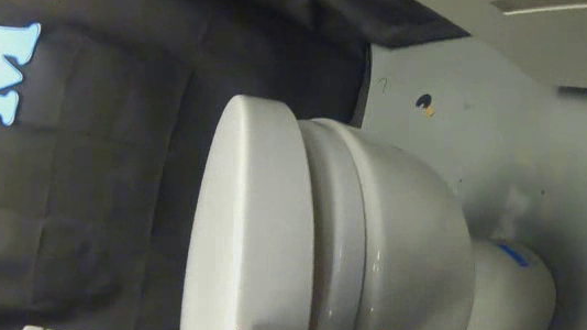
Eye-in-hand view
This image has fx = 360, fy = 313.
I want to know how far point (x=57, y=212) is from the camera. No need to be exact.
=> Roughly 893 mm.
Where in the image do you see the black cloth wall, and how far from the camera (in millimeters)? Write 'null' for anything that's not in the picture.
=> (x=129, y=142), 918 mm
